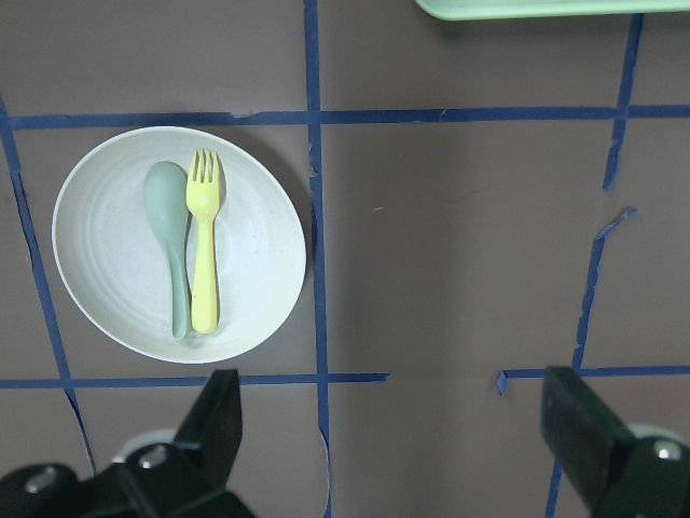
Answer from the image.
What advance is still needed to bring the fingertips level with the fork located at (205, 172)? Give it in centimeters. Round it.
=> That'd be 24cm.
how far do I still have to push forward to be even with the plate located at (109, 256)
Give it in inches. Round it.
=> 10in along the approach axis.
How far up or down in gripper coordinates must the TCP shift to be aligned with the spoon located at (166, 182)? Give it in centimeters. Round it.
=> It's 5cm up in the gripper's frame.
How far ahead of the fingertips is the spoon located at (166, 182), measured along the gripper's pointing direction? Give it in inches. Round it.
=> Around 10in forward.
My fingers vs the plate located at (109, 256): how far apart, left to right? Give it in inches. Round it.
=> 9in left, approximately.
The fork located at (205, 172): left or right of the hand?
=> Confirmed: left.
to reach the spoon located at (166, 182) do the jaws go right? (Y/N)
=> N.
